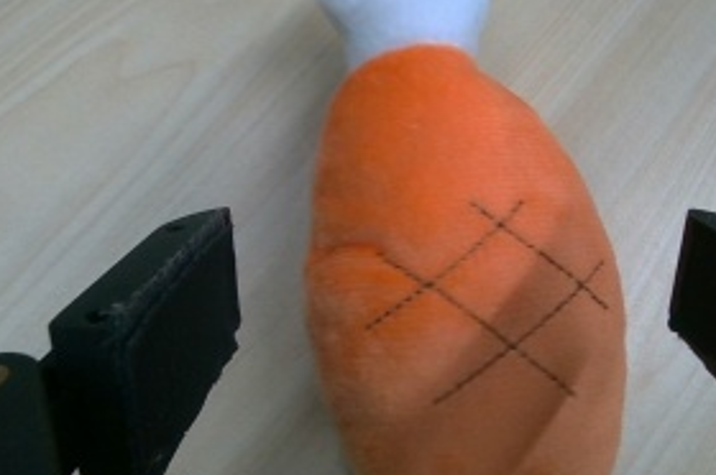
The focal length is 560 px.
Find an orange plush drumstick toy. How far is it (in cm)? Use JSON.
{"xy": [469, 312], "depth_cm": 11.3}
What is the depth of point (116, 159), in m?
0.16
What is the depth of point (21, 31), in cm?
17.2
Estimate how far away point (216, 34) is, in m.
0.18
